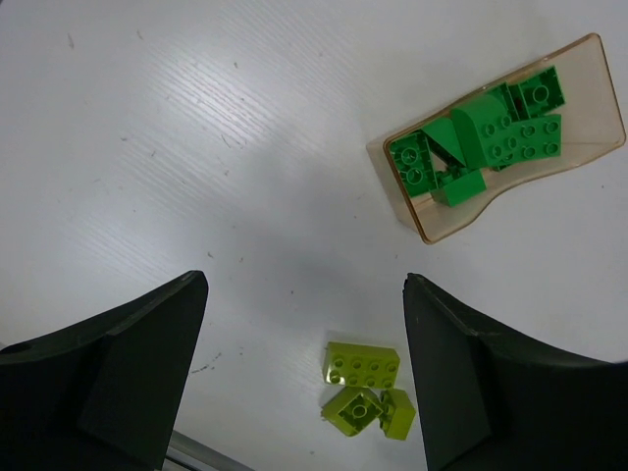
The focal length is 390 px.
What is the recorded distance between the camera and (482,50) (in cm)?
30.4

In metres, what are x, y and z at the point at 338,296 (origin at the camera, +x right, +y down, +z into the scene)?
(0.021, 0.051, 0.338)

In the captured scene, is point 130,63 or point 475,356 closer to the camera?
point 475,356

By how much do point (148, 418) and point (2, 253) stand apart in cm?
28.4

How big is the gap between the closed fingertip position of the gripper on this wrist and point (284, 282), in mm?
183

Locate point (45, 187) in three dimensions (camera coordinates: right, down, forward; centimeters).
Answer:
(-20.6, -3.9, 29.2)

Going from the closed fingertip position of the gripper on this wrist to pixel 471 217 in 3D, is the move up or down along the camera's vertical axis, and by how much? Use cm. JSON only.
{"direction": "up", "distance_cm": 3.2}

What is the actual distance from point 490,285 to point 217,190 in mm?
255

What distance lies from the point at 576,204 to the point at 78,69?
1.387 feet

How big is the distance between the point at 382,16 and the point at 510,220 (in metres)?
0.20

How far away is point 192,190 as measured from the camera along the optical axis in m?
0.30

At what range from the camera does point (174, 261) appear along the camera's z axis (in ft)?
1.04

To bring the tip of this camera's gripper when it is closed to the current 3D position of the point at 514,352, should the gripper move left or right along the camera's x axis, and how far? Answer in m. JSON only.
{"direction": "right", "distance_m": 0.043}

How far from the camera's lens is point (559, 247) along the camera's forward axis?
1.151 feet

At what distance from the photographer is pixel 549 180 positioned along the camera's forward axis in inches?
13.19

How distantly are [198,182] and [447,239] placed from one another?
0.708 ft

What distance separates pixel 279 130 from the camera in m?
0.30

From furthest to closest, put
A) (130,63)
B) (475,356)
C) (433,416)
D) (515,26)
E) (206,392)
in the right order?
(206,392)
(515,26)
(130,63)
(433,416)
(475,356)

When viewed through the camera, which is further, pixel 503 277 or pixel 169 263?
pixel 503 277

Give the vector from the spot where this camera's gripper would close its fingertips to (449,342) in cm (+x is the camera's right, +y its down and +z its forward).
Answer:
(3.8, 0.8, -6.0)

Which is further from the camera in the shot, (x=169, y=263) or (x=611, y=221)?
(x=611, y=221)

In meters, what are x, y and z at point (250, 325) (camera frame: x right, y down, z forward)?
(-0.055, 0.075, 0.336)

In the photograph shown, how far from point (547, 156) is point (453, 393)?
0.885 feet

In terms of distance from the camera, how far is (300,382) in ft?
1.16

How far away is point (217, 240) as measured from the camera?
1.036 feet

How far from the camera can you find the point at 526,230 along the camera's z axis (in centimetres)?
34.3

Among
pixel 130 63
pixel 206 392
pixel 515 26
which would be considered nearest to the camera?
pixel 130 63
